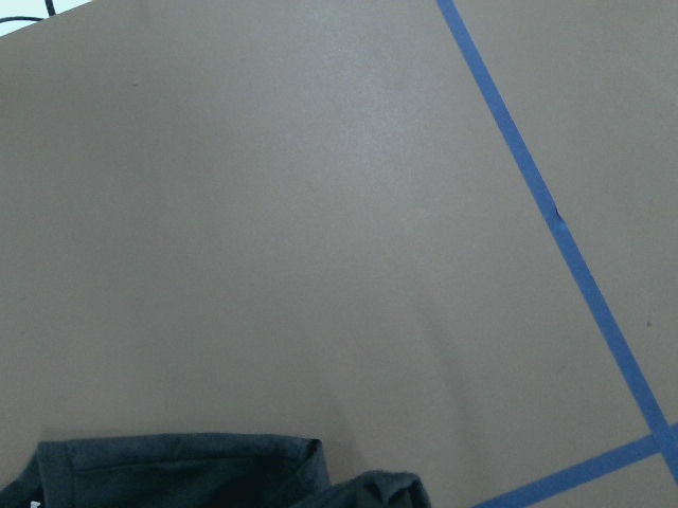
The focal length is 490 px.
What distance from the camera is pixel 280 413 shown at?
0.28 m

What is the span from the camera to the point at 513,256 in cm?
28.7

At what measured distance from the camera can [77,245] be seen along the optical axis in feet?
1.01

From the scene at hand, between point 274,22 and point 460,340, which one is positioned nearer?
point 460,340

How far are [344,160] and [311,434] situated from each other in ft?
0.54

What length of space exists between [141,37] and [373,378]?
278 mm

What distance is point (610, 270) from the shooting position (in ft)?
0.92

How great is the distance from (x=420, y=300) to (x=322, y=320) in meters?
0.06

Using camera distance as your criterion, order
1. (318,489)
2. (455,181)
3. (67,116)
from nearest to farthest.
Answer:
(318,489)
(455,181)
(67,116)

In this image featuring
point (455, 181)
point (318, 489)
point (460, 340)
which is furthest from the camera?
point (455, 181)

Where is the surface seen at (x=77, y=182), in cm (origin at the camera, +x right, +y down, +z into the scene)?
(-17.0, -4.5, 31.7)

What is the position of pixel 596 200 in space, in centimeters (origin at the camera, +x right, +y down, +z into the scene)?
(15.3, -3.1, 29.2)

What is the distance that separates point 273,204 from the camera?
30.5cm

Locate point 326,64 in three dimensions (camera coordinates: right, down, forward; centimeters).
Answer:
(-0.9, -12.6, 32.6)

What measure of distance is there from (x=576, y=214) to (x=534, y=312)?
0.215 feet

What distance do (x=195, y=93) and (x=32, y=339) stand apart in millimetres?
185

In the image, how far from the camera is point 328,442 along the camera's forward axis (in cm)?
27.0

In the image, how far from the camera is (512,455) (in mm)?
262

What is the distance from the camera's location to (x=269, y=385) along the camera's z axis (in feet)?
0.92

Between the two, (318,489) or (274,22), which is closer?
(318,489)

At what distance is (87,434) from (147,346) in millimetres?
59

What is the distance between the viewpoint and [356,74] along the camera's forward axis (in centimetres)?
32.3
